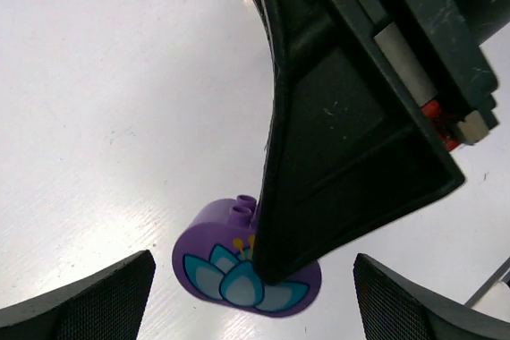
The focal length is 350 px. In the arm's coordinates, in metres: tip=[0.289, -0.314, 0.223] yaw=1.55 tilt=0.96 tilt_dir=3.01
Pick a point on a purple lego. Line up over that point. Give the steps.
Purple lego: at (212, 254)
Spot straight below the gripper: (252, 258)
Gap right in the image ≈ -0.017 m
Gap up in the image ≈ 0.002 m
Image right, in the arm's axes = (cos(yaw), sin(yaw)) = (cos(1.55), sin(1.55)) = (0.021, 1.000)
Image up, in the arm's axes = (-sin(yaw), cos(yaw)) = (-1.000, 0.021)
Move = gap right * image right + gap up * image up = -0.017 * (0.021, 1.000) + 0.002 * (-1.000, 0.021) = (-0.002, -0.017) m
Goal = tip + move = (0.289, -0.314) + (-0.002, -0.017) = (0.287, -0.331) m
Distance to move = sqrt((-0.002)^2 + (-0.017)^2) = 0.017 m
Lined up to begin with (within 0.02 m)? 0.017 < 0.02, so yes
